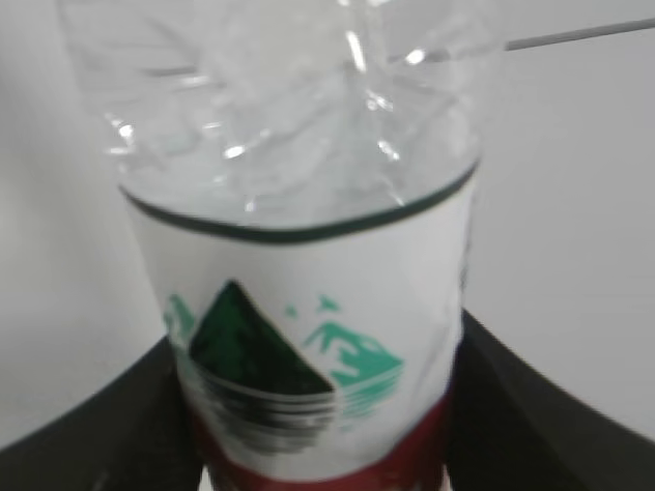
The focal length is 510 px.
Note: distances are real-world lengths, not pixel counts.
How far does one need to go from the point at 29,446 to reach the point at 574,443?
2.77 inches

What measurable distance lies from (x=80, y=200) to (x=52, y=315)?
0.178ft

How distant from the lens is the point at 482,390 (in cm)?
8.4

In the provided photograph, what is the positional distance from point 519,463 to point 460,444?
0.095 ft

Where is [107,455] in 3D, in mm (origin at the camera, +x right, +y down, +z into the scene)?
(-27, 26, 65)

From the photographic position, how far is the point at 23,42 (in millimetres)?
215

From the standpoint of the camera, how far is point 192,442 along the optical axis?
95mm

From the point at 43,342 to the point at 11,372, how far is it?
0.69 inches

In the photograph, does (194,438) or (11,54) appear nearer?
(194,438)

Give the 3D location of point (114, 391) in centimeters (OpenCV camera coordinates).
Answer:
(-3.4, 2.3, 8.2)

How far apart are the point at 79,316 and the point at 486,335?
202 mm

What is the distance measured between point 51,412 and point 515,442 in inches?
8.42

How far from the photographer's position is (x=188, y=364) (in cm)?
9.1

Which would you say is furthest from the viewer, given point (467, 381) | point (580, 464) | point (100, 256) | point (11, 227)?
point (100, 256)

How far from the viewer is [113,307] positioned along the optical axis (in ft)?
0.847

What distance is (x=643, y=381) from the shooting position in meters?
0.251

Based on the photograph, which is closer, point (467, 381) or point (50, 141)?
point (467, 381)

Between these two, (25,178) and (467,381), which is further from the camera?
(25,178)

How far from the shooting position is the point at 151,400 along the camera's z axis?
0.259 ft

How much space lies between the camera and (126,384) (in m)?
0.084

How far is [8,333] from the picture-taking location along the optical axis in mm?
205

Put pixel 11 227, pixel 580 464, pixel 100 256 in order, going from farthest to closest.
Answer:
pixel 100 256 > pixel 11 227 > pixel 580 464

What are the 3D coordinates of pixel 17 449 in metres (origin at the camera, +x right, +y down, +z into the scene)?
(-0.040, 0.026, 0.067)
